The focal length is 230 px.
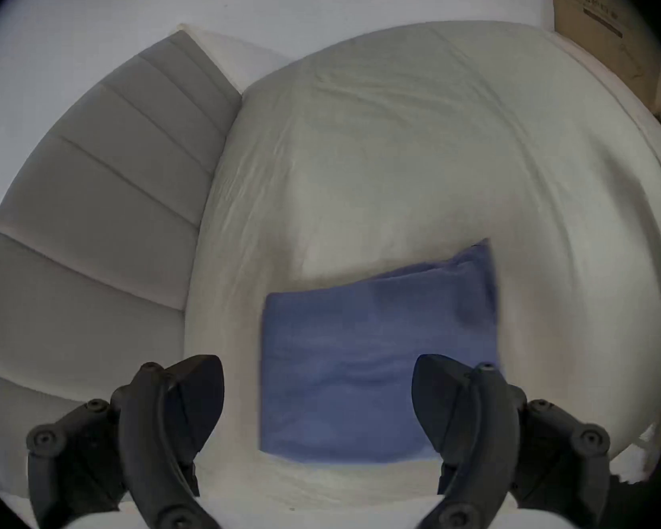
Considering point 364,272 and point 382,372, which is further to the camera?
point 364,272

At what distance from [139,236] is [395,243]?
1.239ft

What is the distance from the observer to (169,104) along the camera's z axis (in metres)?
0.335

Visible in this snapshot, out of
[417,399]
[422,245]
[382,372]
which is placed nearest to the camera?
[417,399]

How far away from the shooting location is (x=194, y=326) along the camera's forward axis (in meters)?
0.320

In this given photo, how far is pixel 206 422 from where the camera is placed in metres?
0.070

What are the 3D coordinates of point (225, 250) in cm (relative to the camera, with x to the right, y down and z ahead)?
(-17.2, -2.2, 34.5)

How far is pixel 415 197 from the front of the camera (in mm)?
253

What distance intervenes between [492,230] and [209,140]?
2.002ft

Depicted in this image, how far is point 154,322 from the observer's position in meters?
0.277

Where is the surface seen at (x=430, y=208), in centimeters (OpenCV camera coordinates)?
(11.5, -6.3, 24.1)

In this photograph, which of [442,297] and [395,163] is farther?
[395,163]

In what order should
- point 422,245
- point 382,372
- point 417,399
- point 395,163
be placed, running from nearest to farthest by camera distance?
point 417,399 < point 382,372 < point 422,245 < point 395,163

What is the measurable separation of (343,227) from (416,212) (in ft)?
0.292

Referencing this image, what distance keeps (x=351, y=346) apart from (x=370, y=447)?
0.345 ft

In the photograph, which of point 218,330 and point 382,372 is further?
point 218,330

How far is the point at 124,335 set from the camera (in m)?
0.222

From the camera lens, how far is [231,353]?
0.274 m

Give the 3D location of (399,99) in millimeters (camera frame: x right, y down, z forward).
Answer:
(128, -293, 323)

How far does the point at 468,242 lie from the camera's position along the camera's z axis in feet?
0.699

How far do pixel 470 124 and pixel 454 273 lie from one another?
240 mm

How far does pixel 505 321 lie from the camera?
175mm

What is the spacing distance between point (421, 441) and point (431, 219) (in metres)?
0.227
